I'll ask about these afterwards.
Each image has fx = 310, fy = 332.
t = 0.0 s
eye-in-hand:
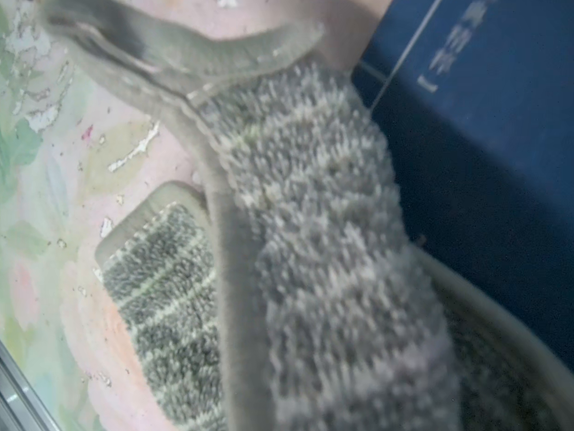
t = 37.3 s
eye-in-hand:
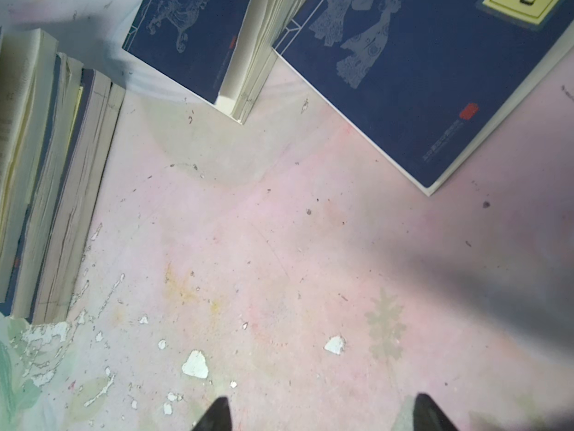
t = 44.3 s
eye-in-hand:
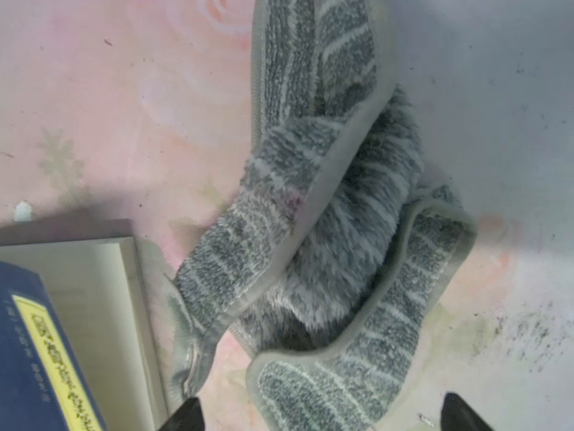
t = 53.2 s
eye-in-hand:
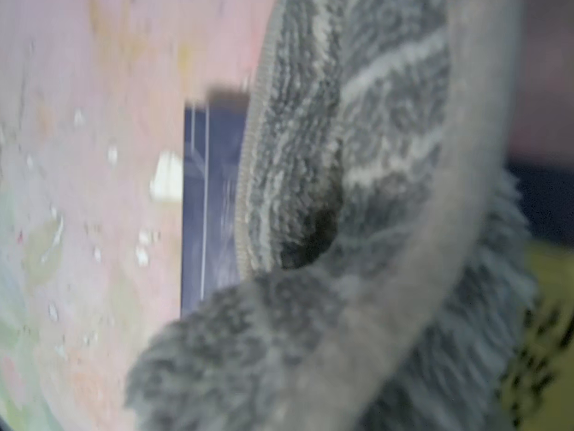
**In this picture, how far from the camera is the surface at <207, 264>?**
4 inches.

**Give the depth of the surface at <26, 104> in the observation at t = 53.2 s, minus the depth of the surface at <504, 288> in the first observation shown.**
3 inches.

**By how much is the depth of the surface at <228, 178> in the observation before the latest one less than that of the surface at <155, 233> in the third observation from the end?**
3 inches.

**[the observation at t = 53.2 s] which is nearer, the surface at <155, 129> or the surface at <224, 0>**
The surface at <224, 0>.

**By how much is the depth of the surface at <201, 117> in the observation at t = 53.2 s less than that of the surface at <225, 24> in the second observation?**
4 inches.

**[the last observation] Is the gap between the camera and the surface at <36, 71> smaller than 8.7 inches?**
Yes.

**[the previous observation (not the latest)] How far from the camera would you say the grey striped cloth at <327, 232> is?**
4 inches.

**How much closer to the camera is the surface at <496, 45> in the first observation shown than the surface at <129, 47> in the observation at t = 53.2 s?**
2 inches.

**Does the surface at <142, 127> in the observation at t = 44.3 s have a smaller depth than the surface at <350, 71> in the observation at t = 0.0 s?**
No.

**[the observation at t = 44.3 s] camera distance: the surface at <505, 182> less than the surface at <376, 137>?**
No.

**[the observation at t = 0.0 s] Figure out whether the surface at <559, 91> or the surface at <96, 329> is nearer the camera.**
The surface at <559, 91>.

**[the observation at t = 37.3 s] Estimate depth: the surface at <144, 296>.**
9 inches.

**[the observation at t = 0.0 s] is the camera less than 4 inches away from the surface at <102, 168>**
No.

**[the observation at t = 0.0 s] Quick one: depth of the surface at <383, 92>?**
3 inches.

